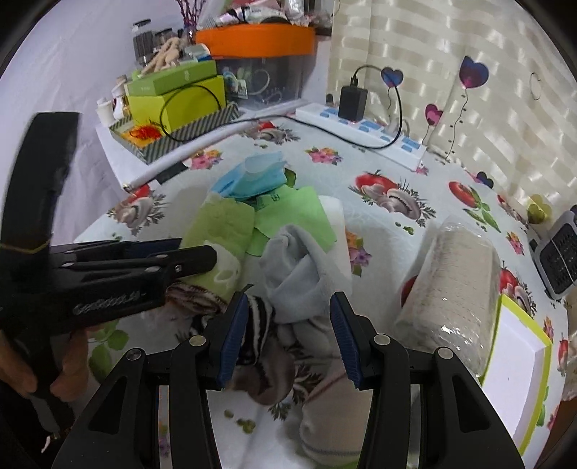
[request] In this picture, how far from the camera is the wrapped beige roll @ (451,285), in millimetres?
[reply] 125 mm
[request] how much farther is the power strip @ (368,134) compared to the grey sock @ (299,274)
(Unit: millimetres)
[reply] 193 mm
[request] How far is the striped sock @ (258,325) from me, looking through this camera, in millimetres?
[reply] 135 mm
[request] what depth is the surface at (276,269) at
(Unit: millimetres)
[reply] 140 mm
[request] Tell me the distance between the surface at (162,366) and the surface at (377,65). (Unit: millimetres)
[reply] 521 mm
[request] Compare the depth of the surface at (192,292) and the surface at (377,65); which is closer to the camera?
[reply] the surface at (192,292)
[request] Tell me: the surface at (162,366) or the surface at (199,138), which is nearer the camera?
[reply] the surface at (162,366)
